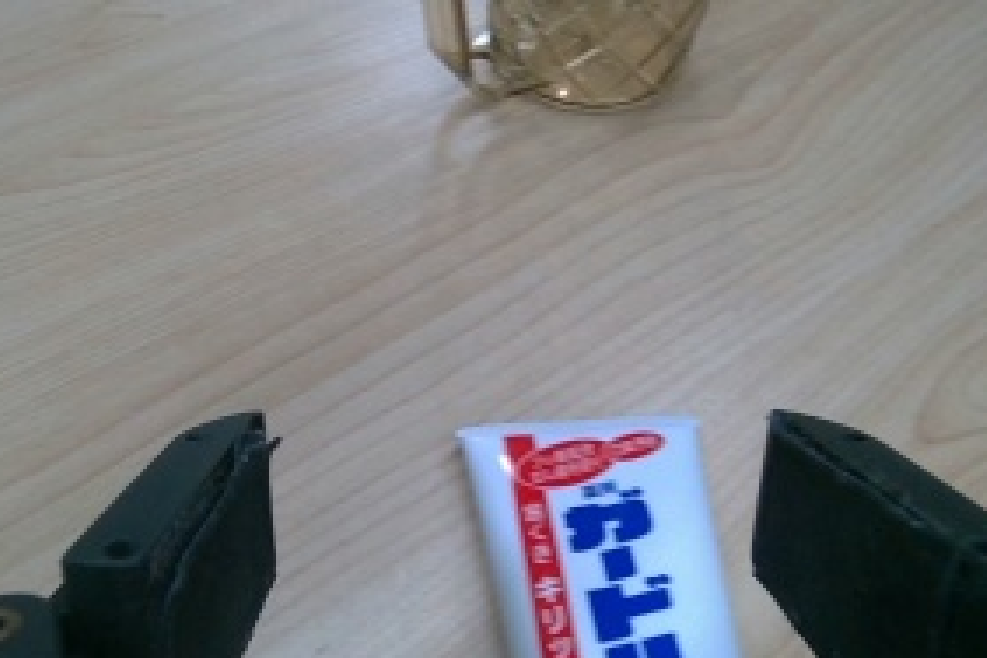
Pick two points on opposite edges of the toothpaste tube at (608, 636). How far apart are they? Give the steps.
True span ≈ 4.7 cm
Edges: (513, 656), (729, 611)
Apparent span = √((729 − 513)² + (656 − 611)²) = 221 px
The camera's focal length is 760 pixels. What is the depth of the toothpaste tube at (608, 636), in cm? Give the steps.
Depth = focal length × true span / apparent span = 760 × 4.7 / 221 = 16.2 cm
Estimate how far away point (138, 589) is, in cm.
6.7
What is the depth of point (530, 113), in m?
0.26
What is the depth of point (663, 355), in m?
0.21
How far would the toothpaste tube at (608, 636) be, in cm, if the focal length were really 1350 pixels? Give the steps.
Depth = focal length × true span / apparent span = 1350 × 4.7 / 221 = 28.7 cm
